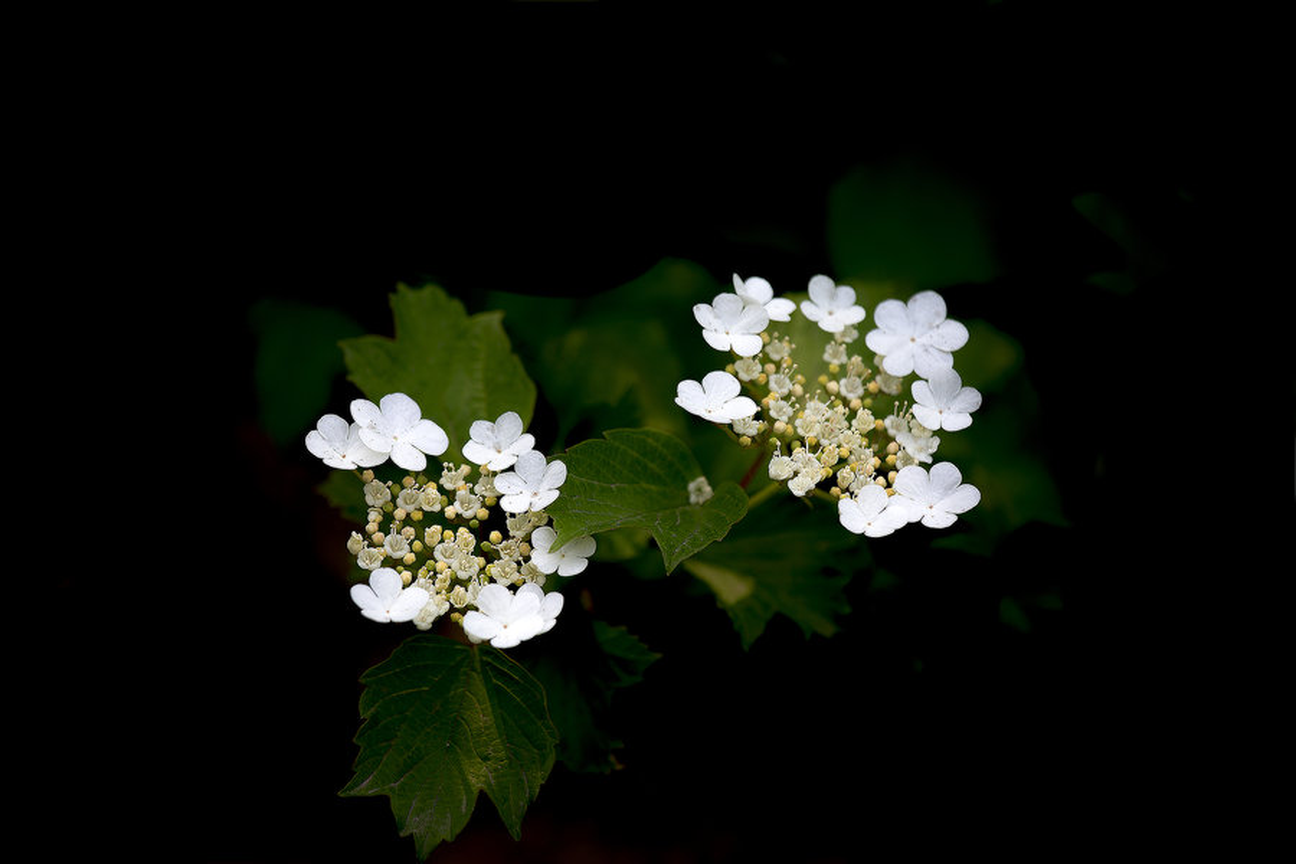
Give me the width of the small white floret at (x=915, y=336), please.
The small white floret at (x=915, y=336) is roughly 2.3 centimeters across.

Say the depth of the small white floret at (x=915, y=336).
The estimated depth of the small white floret at (x=915, y=336) from the camera is 24.9 centimeters.

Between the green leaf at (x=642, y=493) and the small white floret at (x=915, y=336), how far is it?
The 3D distance between the small white floret at (x=915, y=336) and the green leaf at (x=642, y=493) comes to 7.7 centimeters.

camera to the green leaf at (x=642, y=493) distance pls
The green leaf at (x=642, y=493) has a depth from the camera of 22.4 centimeters.

